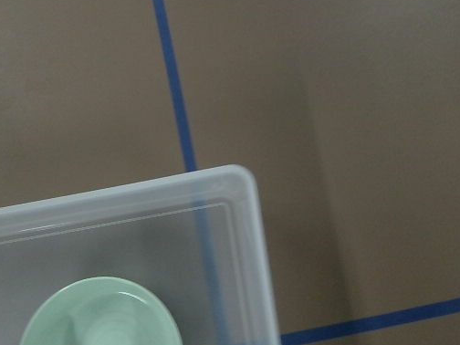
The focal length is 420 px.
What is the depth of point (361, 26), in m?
0.429
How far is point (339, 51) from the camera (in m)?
0.424
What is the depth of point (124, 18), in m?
0.439
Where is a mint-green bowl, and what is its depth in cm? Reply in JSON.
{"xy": [102, 317], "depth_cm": 36.6}
